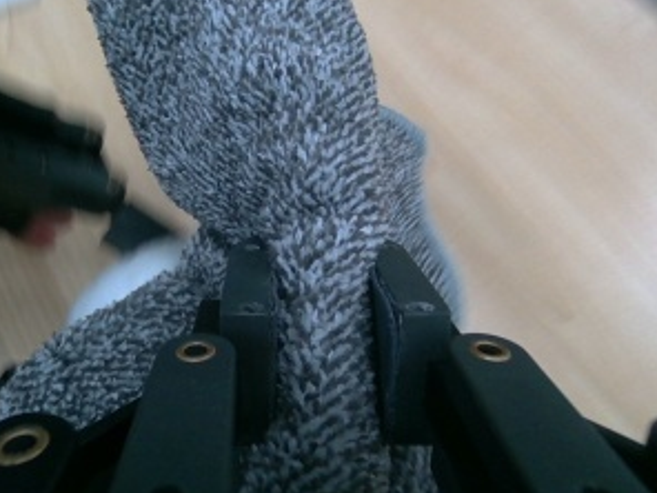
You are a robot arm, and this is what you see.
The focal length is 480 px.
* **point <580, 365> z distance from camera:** 9 inches.
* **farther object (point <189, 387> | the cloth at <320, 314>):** The cloth at <320, 314>.
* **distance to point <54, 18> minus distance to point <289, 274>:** 8 inches.
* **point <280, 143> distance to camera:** 3 inches.
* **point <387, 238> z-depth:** 4 inches.
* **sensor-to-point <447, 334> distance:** 3 inches.
